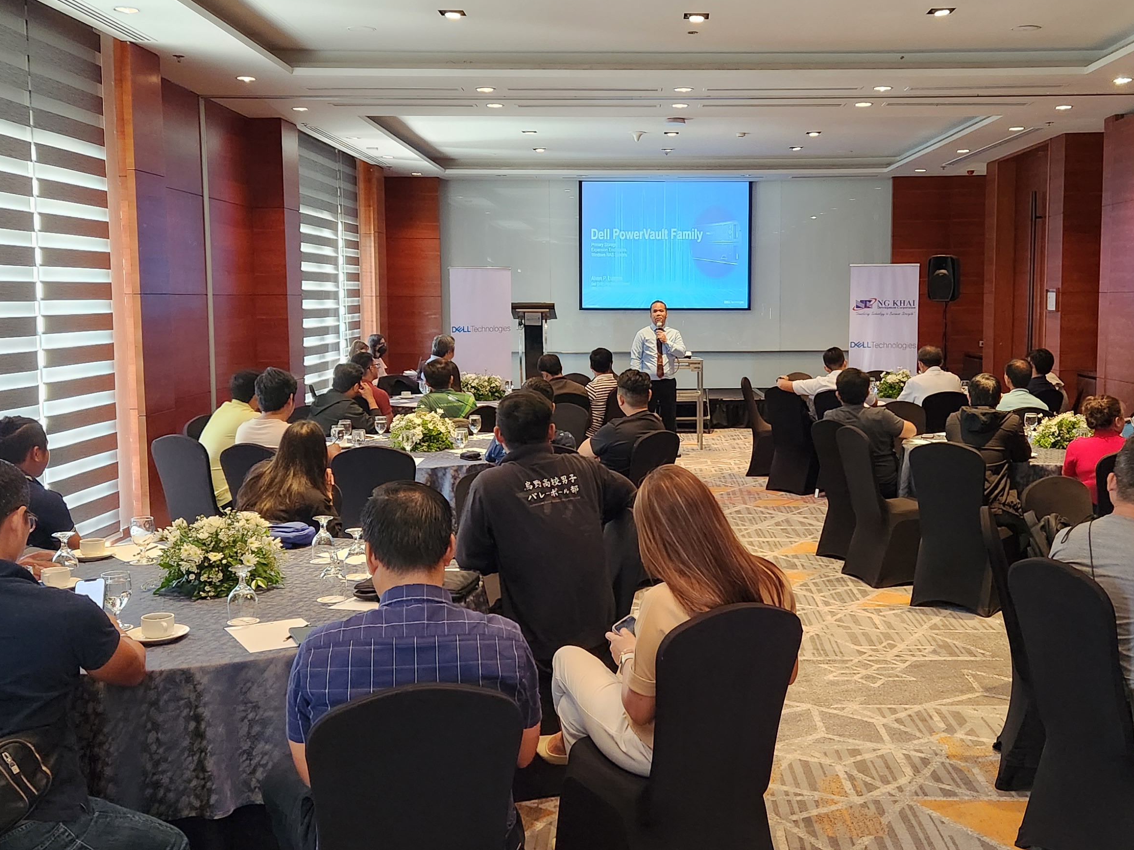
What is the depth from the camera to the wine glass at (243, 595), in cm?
370.9
